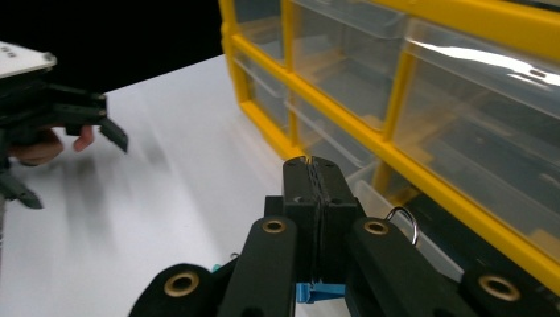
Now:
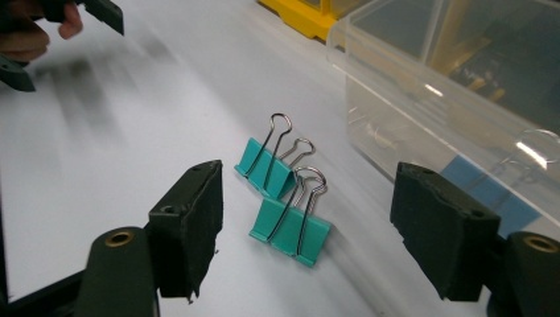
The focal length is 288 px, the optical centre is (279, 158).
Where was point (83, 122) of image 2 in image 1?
[83, 224]
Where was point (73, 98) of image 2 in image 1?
[77, 198]
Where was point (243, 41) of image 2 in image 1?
[228, 155]
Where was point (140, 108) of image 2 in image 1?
[133, 216]
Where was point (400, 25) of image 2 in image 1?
hidden
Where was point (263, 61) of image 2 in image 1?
[242, 178]
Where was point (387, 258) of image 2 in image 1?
out of view
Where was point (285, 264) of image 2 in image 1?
out of view
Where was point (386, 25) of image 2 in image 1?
hidden
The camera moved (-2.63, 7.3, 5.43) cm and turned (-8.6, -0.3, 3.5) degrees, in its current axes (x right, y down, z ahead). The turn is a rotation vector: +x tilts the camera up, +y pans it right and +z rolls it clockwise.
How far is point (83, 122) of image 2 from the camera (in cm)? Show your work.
Match in image 1: (83, 224)
Lens distortion: small
Without the rotation = (83, 224) rotated by (8.6, 0.3, -3.5) degrees = (93, 191)
Shift in y = 191 - 122 = 69 px
Pixels from centre = 191 - 158 = 33 px
Depth = (focal length * move down - pixels from centre * move ahead) / shift = (288 * 7.3 - 33 * 5.43) / 69 = (2102.4 - 179.19) / 69 = 1923.21 / 69 = 27.9 cm
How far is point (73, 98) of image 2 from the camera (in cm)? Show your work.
Match in image 1: (77, 198)
Lens distortion: small
Without the rotation = (77, 198) rotated by (8.6, 0.3, -3.5) degrees = (83, 166)
Shift in y = 166 - 98 = 68 px
Pixels from centre = 166 - 158 = 8 px
Depth = (focal length * move down - pixels from centre * move ahead) / shift = (288 * 7.3 - 8 * 5.43) / 68 = (2102.4 - 43.44) / 68 = 2058.96 / 68 = 30.3 cm
